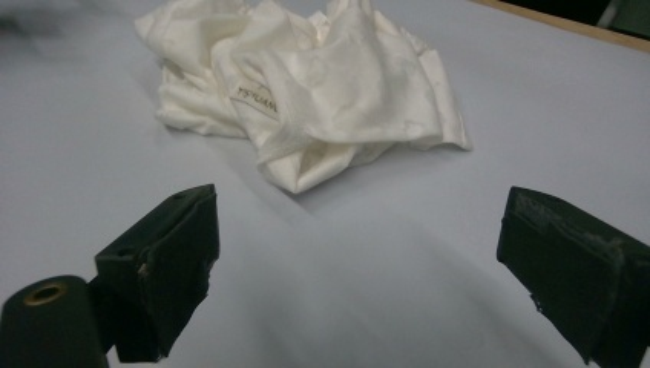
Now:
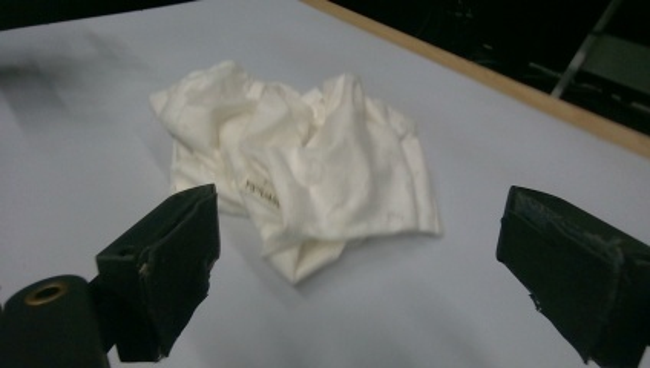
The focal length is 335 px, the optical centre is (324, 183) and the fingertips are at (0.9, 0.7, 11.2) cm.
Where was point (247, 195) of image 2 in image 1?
[240, 101]
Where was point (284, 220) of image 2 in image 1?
[281, 119]
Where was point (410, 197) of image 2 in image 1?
[430, 105]
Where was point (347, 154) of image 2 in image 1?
[354, 51]
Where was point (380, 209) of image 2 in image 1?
[396, 115]
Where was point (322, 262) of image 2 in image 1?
[329, 171]
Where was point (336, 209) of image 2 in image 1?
[343, 111]
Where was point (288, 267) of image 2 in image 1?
[289, 175]
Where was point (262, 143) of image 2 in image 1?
[256, 48]
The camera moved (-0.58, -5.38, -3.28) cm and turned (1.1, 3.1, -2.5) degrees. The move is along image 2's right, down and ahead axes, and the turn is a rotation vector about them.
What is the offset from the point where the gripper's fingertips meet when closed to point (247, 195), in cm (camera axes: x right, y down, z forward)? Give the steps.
Match in image 1: (240, 101)
Lens distortion: small
Without the rotation = (240, 101) rotated by (-1.1, -3.1, 2.5) degrees = (224, 103)
Parallax in y = 103 − 195 = -92 px
Pixels from centre = 103 − 183 = -80 px
Depth = (focal length × move down − pixels from centre × move ahead) / parallax = (335 × (-5.38) − (-80) × (-3.28)) / (-92) = (-1802.3 − 262.4) / (-92) = -2064.7 / (-92) = 22.4 cm
Right of the camera = (x − centre x) × depth / focal length = (247 − 324) × 22.4 / 335 = -5.1 cm
Down from the camera = (y − centre y) × depth / focal length = (195 − 183) × 22.4 / 335 = 0.8 cm
From the fingertips = (right, down, depth) − fingertips = (-5.1, 0.8, 22.4) − (0.9, 0.7, 11.2) = (-6.0, 0.1, 11.2) cm
Is that point where the fingertips would close? no
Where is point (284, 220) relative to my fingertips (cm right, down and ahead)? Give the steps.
Match in image 1: (281, 119)
Lens distortion: small
Without the rotation = (281, 119) rotated by (-1.1, -3.1, 2.5) degrees = (265, 123)
Parallax in y = 123 − 220 = -97 px
Pixels from centre = 123 − 183 = -60 px
Depth = (focal length × move down − pixels from centre × move ahead) / parallax = (335 × (-5.38) − (-60) × (-3.28)) / (-97) = (-1802.3 − 196.8) / (-97) = -1999.1 / (-97) = 20.6 cm
Right of the camera = (x − centre x) × depth / focal length = (284 − 324) × 20.6 / 335 = -2.5 cm
Down from the camera = (y − centre y) × depth / focal length = (220 − 183) × 20.6 / 335 = 2.3 cm
From the fingertips = (right, down, depth) − fingertips = (-2.5, 2.3, 20.6) − (0.9, 0.7, 11.2) = (-3.4, 1.6, 9.4) cm
Is that point where the fingertips would close? no
